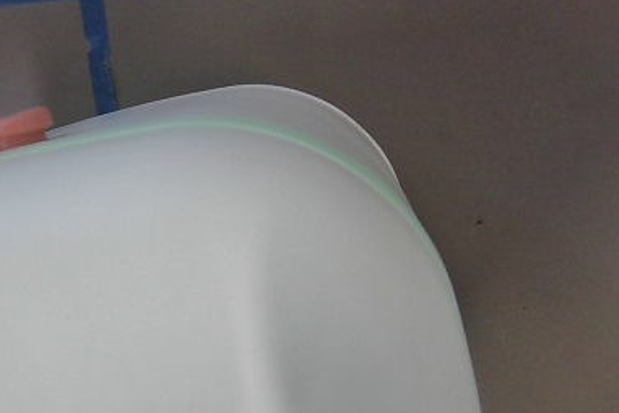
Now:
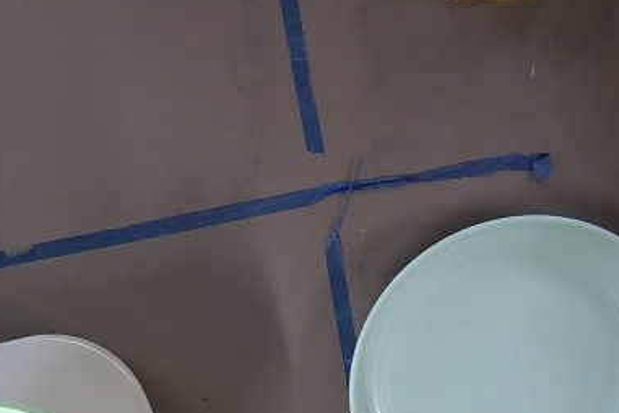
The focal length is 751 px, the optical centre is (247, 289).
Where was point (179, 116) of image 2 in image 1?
out of view
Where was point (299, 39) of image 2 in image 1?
out of view
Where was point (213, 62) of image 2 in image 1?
out of view
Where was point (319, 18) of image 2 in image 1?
out of view
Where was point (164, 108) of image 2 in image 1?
out of view
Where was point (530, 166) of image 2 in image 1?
out of view
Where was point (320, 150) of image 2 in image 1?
out of view
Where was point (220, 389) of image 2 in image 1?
[505, 210]
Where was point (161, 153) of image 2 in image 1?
out of view
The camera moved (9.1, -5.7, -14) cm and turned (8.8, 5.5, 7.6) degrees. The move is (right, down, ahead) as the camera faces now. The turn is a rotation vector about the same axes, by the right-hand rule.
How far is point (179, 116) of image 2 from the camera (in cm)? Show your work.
In image 1: out of view, so can't triangulate
Depth by eye ≈ 42.8 cm
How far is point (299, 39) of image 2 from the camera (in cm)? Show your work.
In image 1: out of view, so can't triangulate
Depth by eye ≈ 42.0 cm
